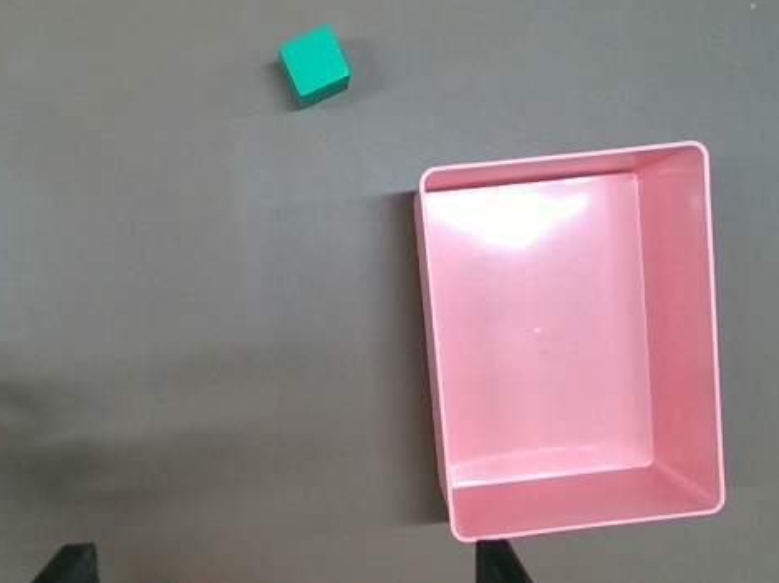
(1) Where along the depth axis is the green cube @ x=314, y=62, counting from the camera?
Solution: 56.7 cm
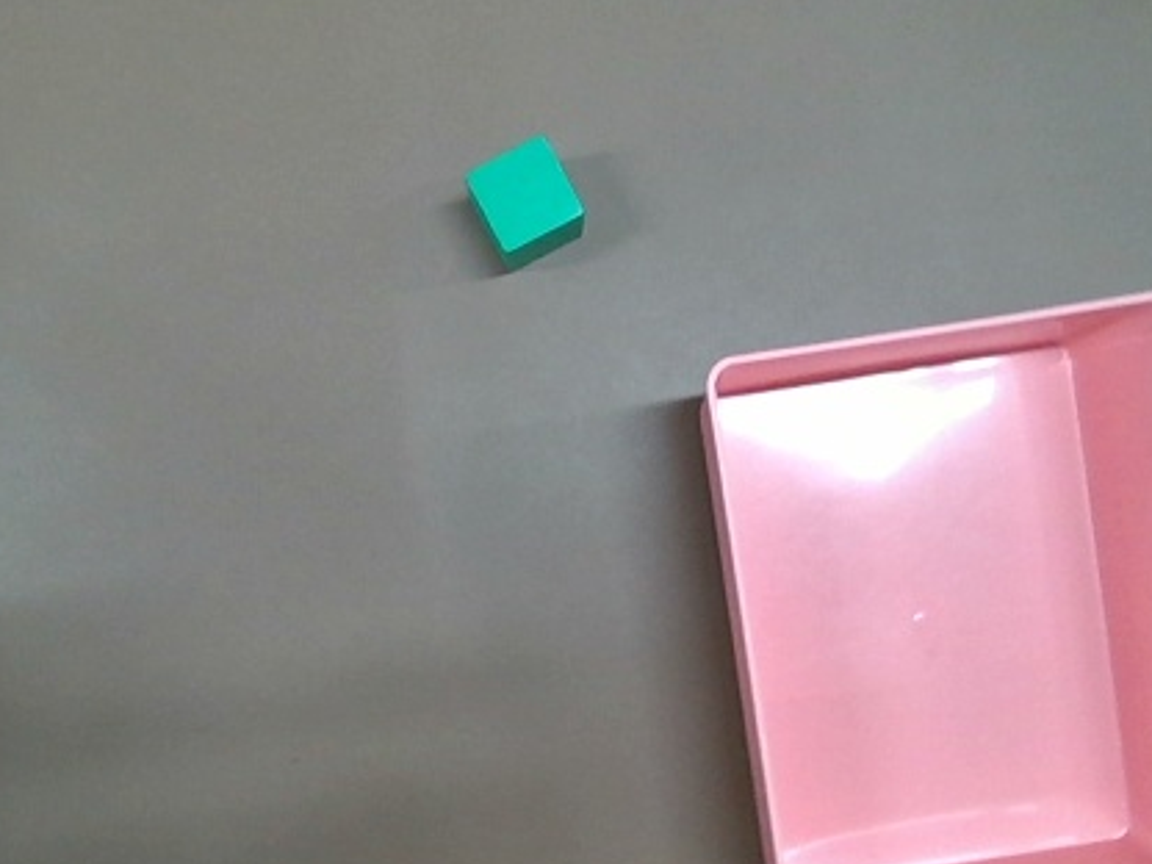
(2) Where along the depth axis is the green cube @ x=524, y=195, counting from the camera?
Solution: 58.2 cm
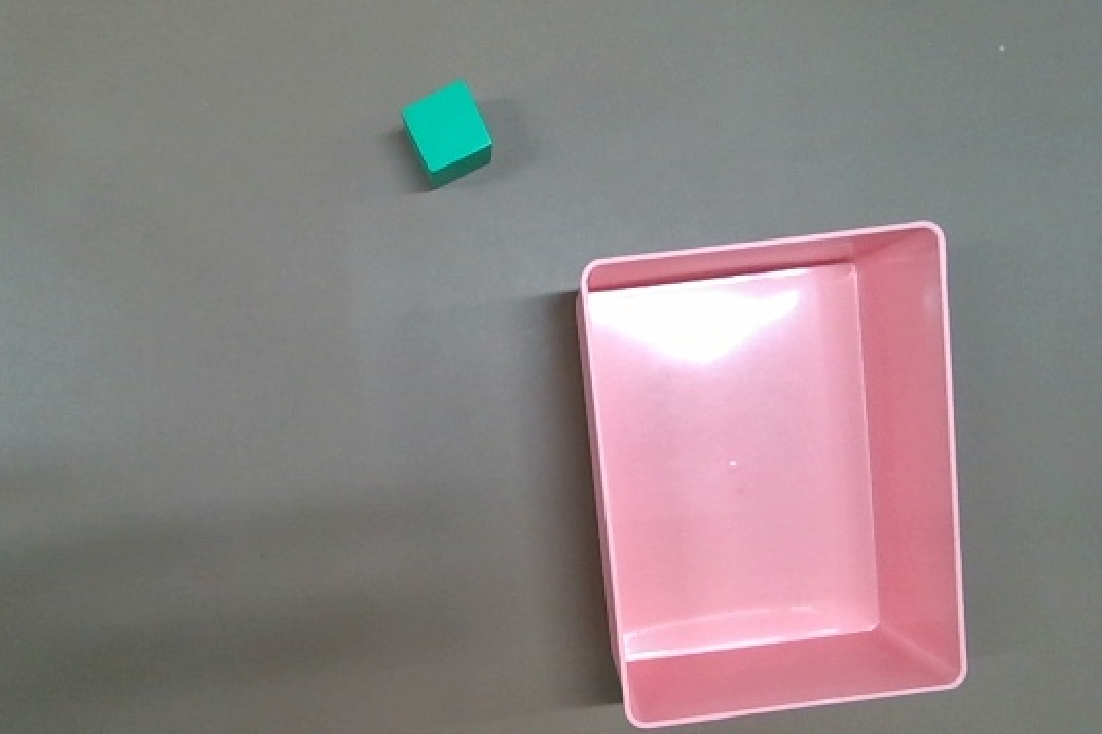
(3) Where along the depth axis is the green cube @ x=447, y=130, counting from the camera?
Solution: 55.7 cm
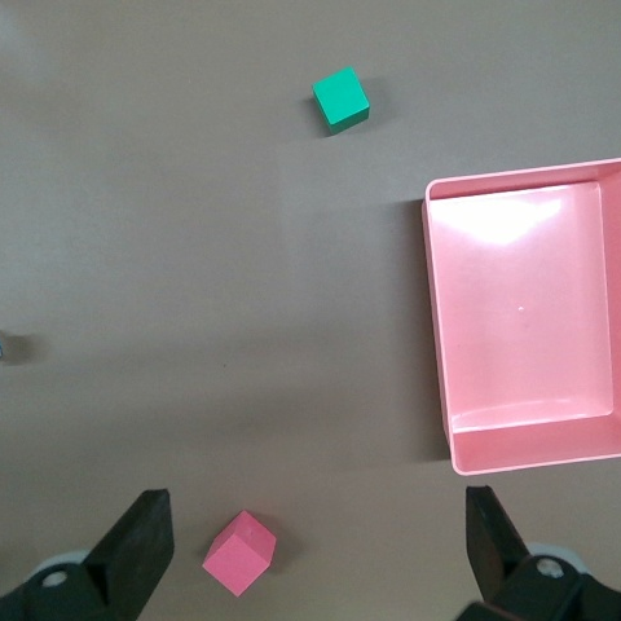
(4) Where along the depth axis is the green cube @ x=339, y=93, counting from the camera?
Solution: 55.6 cm
